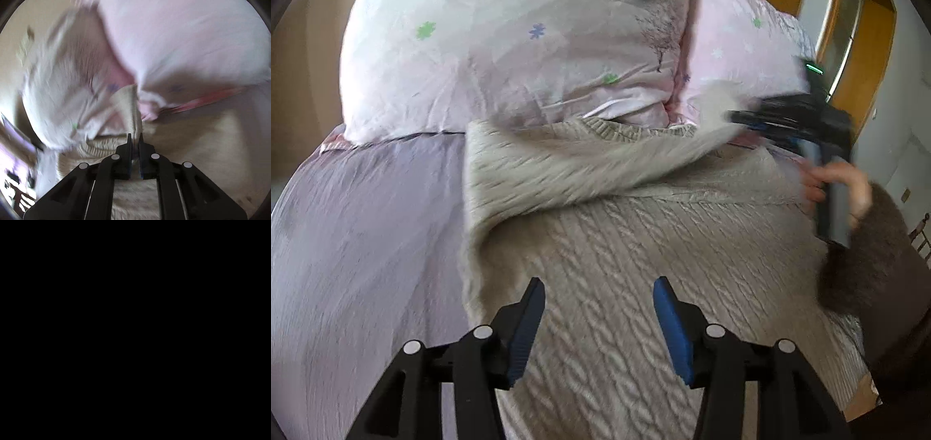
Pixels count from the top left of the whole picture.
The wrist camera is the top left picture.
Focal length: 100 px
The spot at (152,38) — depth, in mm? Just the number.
122
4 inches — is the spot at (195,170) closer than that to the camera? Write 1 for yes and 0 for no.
1
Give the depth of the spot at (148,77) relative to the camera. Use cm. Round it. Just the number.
16
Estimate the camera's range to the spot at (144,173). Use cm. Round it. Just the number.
7
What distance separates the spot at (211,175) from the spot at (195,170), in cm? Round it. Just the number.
7
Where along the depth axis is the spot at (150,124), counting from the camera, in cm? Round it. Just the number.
19
